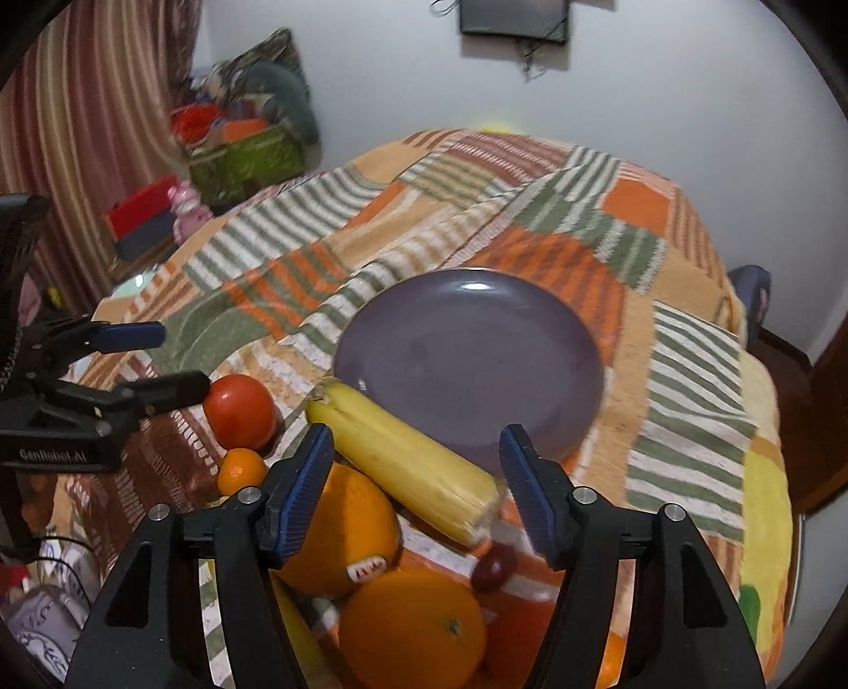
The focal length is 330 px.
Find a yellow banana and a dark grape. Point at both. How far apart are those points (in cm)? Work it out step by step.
Yellow banana: at (403, 456), depth ≈ 13.7 cm
Dark grape: at (496, 567), depth ≈ 12.8 cm
Gap across the image ≈ 7.2 cm
Depth gap = 13.7 - 12.8 = 0.9 cm
Total distance = sqrt(gap across the image^2 + depth gap^2) = sqrt(7.2^2 + 0.9^2) = 7.3 cm
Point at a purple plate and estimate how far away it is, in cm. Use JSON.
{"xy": [477, 361], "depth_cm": 23.5}
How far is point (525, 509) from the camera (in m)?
0.09
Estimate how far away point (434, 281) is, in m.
0.28
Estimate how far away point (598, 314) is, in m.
0.27
